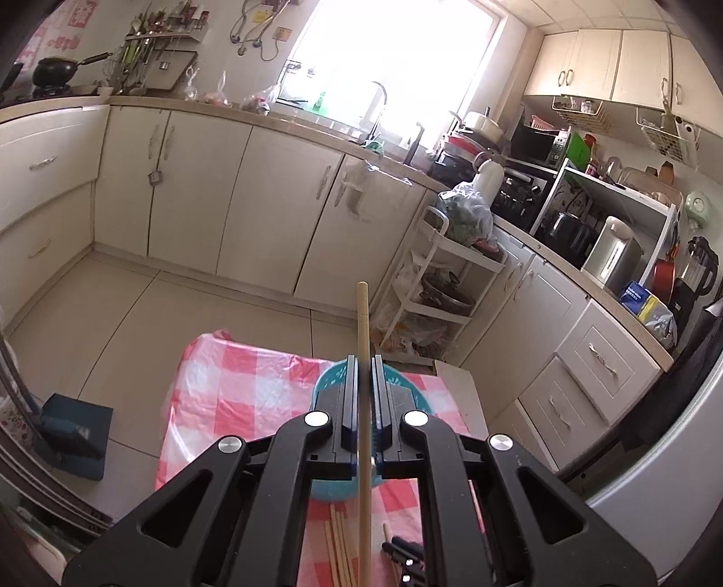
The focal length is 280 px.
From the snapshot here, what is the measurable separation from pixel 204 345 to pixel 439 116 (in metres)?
1.713

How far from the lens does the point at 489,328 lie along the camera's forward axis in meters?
1.073

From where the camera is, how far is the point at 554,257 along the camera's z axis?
81.8 centimetres

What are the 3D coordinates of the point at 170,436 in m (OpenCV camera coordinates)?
(-0.229, 0.173, 0.245)

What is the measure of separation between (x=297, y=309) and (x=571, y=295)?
3.786 feet

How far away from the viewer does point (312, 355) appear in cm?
109.8

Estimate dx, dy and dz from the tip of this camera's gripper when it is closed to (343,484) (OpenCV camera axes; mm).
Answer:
(-16, 150, 92)

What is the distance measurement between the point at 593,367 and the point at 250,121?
4.545 ft

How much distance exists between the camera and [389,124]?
4.620 ft

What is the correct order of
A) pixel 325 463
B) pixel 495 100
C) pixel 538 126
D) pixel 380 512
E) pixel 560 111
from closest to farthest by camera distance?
pixel 325 463 < pixel 380 512 < pixel 560 111 < pixel 538 126 < pixel 495 100

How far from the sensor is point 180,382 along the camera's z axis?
1.039ft

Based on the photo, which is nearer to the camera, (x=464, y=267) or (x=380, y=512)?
(x=380, y=512)

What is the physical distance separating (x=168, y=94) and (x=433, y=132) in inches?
60.49

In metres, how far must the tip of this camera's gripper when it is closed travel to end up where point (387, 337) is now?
1.024

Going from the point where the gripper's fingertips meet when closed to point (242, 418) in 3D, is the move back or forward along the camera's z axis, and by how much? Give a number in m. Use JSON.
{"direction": "forward", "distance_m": 0.195}

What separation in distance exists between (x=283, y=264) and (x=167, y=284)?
552 millimetres

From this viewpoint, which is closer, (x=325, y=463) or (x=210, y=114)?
(x=325, y=463)

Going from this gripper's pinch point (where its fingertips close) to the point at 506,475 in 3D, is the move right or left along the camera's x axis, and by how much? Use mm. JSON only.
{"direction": "right", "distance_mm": 35}

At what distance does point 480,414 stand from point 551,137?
1447 millimetres

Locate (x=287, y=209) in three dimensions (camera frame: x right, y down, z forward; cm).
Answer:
(-28.2, -32.6, 102.6)

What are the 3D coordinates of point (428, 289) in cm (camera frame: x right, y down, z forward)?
(27.5, -1.6, 108.6)

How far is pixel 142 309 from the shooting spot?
84.7 cm

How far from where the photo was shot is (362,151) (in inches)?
37.46

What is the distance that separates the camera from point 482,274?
3.789 feet

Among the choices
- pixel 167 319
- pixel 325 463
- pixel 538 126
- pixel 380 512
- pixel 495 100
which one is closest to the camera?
pixel 325 463

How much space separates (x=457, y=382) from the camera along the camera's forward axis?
2.821 ft

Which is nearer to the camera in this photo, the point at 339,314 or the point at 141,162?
the point at 141,162
